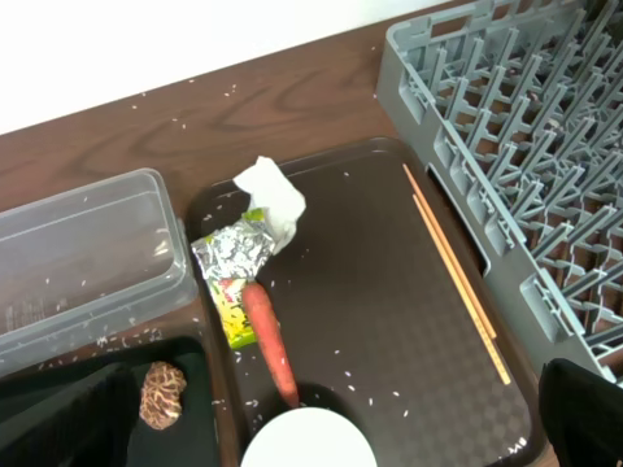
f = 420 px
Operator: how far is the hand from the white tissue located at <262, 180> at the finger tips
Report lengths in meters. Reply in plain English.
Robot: About 0.450 meters.
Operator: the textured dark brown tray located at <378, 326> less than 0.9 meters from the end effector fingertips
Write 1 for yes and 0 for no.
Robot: 1
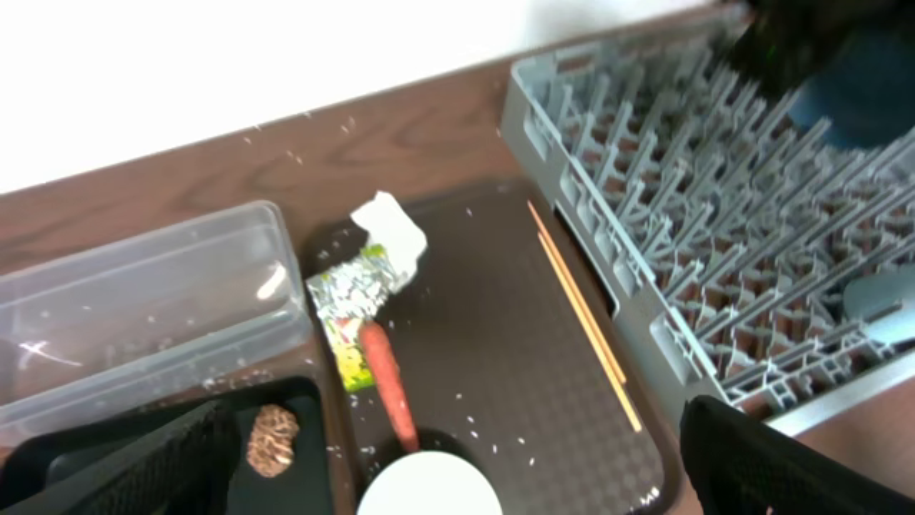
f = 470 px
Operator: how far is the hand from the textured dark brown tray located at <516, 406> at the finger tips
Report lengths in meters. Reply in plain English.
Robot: About 0.389 meters.
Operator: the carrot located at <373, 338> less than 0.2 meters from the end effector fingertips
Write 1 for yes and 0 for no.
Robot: 0
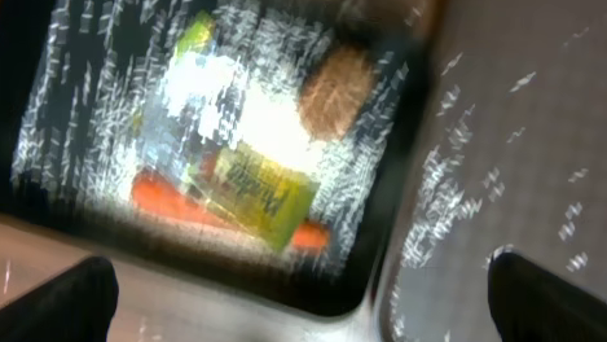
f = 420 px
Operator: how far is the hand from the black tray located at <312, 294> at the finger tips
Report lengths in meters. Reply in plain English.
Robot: About 0.211 meters.
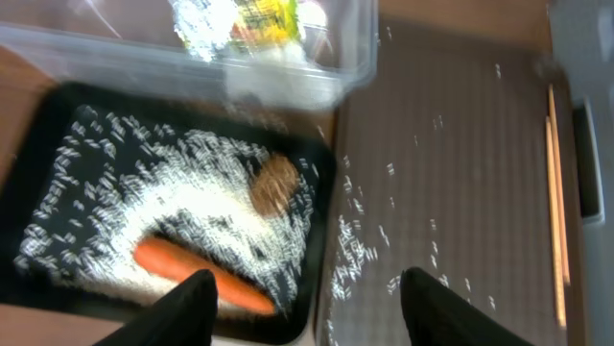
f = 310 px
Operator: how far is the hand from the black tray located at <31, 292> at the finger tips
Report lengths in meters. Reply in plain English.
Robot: About 0.309 meters.
